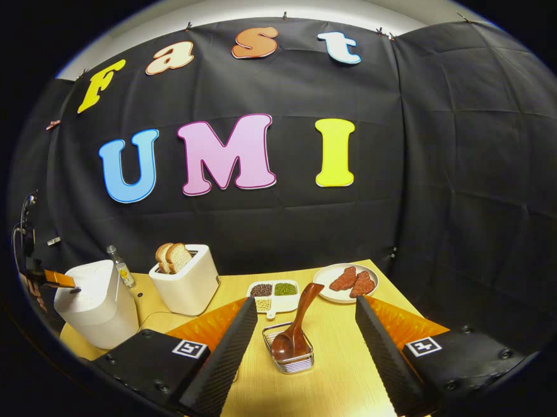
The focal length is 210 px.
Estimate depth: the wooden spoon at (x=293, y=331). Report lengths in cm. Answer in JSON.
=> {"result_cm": 29.4}
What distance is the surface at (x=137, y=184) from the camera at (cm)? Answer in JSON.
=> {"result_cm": 65.6}
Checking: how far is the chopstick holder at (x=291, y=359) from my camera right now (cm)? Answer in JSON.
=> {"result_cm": 23.9}
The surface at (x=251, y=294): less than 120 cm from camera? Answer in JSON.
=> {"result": true}
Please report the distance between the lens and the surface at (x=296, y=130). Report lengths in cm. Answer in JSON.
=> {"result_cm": 70.8}
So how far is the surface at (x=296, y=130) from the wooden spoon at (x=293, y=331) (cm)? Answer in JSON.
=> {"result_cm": 71.6}
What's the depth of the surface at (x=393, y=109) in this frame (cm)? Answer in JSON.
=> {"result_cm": 72.8}
